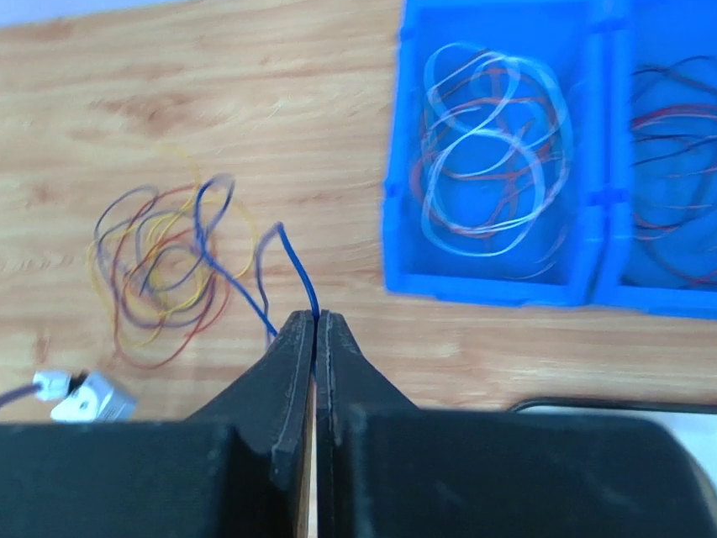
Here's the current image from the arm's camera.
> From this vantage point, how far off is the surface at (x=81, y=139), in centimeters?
60.9 centimeters
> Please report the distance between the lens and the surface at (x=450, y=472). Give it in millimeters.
33 millimeters
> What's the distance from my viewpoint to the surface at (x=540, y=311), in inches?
19.1 inches
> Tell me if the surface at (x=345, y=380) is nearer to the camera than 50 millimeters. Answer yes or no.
No
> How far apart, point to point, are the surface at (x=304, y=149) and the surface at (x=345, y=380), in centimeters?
48.9 centimeters
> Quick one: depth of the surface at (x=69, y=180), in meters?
0.600 meters
